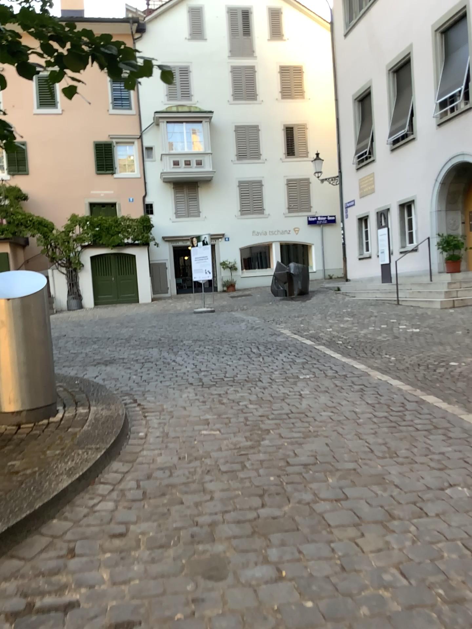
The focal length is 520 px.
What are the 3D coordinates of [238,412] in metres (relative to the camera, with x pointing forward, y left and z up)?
(4.39, -0.03, -0.89)

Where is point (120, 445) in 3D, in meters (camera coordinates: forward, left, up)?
(3.58, 0.79, -0.94)

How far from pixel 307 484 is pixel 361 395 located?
2092 millimetres

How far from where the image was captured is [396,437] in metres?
3.79

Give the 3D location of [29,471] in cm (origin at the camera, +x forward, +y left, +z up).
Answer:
(302, 119, -95)

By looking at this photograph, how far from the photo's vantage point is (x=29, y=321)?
403cm

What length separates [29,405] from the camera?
4008 mm

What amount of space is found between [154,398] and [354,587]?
3012 millimetres

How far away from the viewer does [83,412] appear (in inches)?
164

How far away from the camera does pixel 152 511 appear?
106 inches

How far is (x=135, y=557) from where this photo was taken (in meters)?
2.27

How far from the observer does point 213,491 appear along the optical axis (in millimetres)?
2918

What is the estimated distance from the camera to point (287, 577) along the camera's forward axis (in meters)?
2.12

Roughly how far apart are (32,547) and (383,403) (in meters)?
3.27

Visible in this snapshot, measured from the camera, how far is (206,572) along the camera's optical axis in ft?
7.07

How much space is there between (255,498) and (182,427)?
1.31 m

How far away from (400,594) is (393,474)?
119cm
